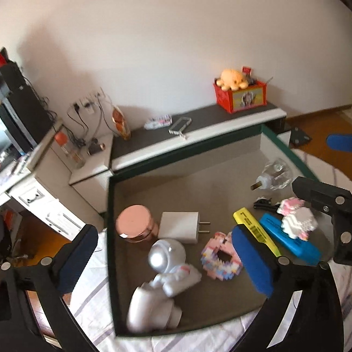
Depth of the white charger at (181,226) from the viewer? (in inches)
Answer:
That's 7.8 in.
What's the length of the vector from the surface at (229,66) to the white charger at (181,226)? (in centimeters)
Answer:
Roughly 117.7 cm.
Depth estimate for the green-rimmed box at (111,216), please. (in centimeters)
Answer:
20.7 cm from the camera.
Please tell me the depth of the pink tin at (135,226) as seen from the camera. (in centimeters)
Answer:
It's about 18.1 cm away.
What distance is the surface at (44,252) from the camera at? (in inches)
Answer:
40.2 in from the camera.
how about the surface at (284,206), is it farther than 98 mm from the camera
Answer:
yes
